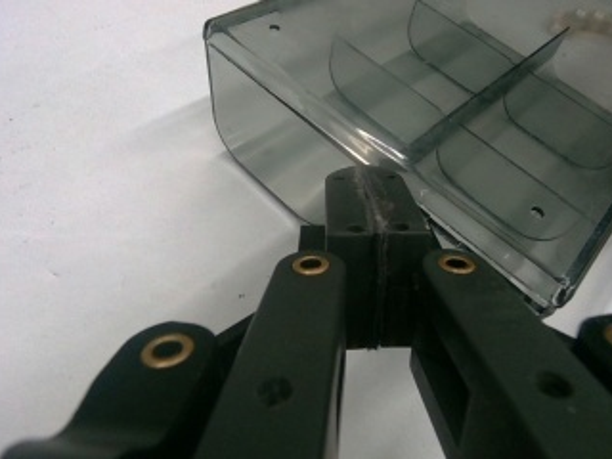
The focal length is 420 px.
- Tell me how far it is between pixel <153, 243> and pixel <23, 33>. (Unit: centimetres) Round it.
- Estimated: 12 cm.
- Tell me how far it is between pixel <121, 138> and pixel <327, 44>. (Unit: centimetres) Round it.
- Estimated: 9 cm.
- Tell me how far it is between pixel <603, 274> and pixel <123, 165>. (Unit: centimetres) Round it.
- Estimated: 19 cm.
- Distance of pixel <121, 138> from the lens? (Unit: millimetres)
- It's about 164 mm away.
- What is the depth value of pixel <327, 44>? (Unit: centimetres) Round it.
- 18 cm from the camera.
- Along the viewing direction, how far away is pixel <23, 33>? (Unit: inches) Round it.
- Somewhere near 7 in.
